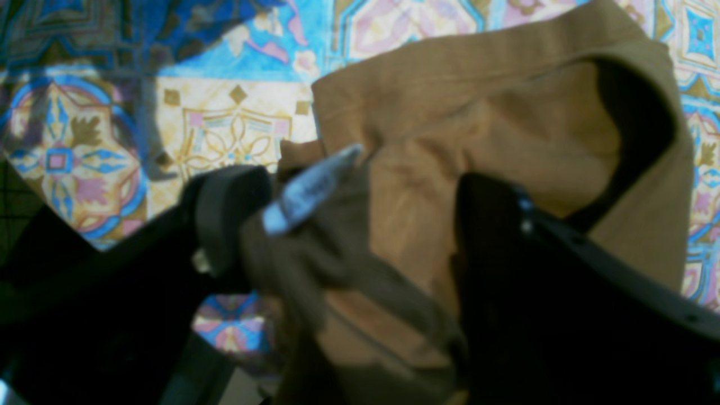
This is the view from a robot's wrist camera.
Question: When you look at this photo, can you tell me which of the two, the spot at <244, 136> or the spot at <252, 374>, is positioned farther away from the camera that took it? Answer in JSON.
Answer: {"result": "spot at <252, 374>"}

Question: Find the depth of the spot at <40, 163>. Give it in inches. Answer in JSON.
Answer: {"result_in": 6.1}

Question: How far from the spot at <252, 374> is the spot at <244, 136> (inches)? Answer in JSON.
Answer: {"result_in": 5.8}

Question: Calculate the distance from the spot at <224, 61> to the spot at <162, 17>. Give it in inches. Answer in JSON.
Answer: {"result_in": 1.3}

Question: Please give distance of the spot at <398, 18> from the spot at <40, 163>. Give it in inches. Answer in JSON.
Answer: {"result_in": 7.7}

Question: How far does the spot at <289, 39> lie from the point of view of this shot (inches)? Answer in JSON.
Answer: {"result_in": 6.0}

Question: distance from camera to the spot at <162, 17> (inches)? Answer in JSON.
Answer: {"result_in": 5.7}

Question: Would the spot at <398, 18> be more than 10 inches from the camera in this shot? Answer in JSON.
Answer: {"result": false}

